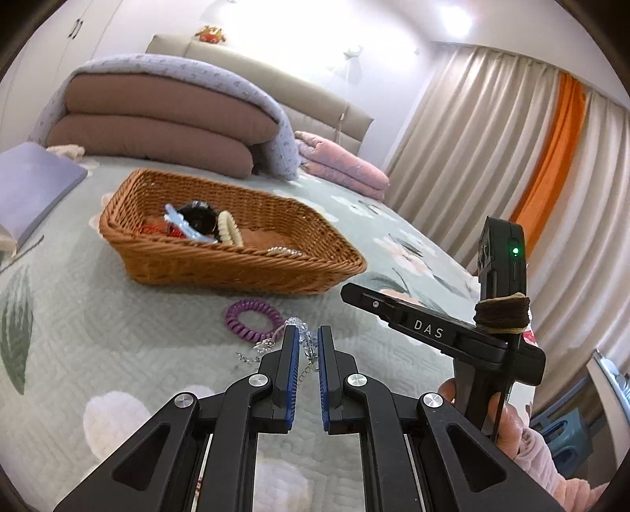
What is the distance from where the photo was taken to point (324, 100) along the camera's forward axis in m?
1.537

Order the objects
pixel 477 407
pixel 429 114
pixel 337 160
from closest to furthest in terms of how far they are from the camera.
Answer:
pixel 477 407 → pixel 337 160 → pixel 429 114

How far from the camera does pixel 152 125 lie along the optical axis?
418 millimetres

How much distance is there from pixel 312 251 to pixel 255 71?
159.6 cm

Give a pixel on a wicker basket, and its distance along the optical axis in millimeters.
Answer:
(205,272), 200 millimeters

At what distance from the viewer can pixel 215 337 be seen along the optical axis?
0.612ft

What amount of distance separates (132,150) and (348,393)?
65.1 centimetres

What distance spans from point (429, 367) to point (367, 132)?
89.05 inches

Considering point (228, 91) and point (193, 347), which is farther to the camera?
point (228, 91)

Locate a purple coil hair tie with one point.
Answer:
(252,321)

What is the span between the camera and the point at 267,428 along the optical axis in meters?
0.069

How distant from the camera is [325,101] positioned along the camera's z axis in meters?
1.540

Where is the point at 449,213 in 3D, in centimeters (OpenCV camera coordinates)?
(109.3, -44.0, 165.0)

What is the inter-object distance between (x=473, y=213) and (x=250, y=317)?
6.082 ft

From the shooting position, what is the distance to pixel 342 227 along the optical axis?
0.615 metres

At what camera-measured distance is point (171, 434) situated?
0.049 metres

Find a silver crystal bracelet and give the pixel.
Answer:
[303, 335]

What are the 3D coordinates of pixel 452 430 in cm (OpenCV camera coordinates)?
(4.3, 4.9, 5.3)

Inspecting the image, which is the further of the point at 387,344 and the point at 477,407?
the point at 387,344

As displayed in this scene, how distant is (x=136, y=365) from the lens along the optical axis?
0.428 ft
